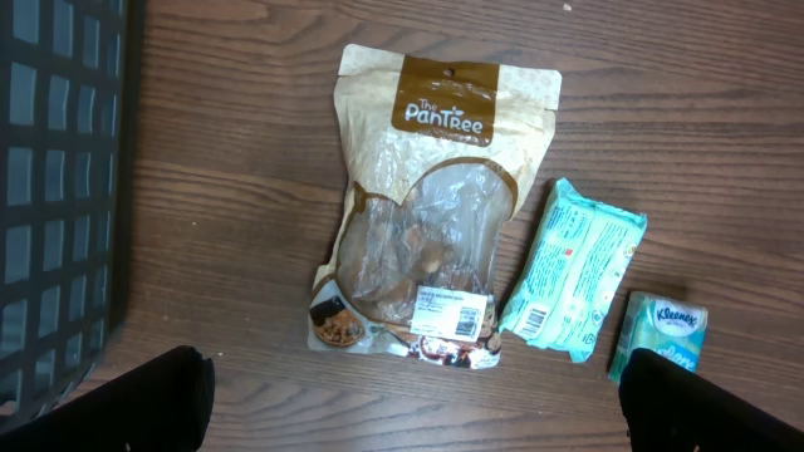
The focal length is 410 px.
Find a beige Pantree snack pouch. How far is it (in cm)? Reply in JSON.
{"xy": [447, 123], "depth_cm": 28.0}
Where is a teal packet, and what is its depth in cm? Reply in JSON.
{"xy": [591, 232], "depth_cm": 29.2}
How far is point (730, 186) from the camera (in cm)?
32.1
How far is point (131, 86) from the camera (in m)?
0.281
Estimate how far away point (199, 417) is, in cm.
9.1
